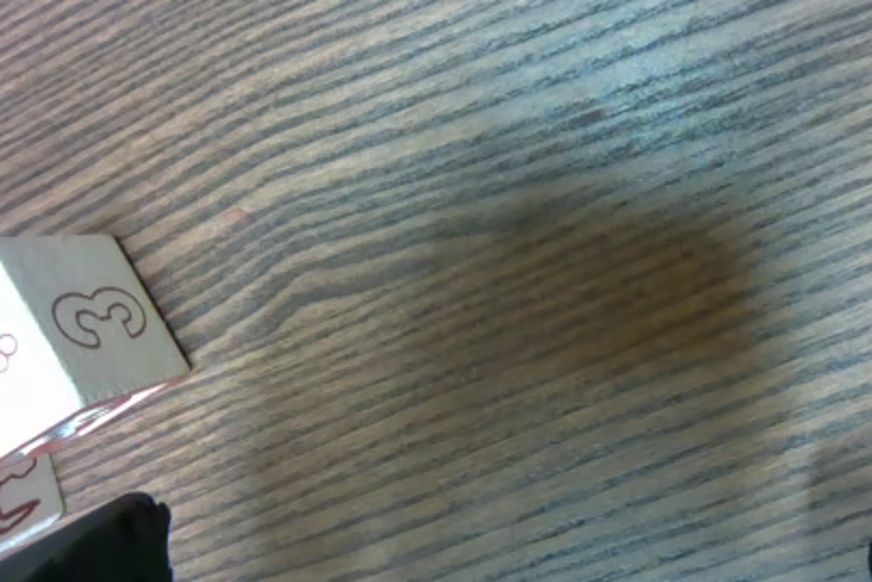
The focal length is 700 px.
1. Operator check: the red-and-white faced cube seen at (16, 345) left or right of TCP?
Left.
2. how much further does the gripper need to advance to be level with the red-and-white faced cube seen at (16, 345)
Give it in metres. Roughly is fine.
Around 0.02 metres.
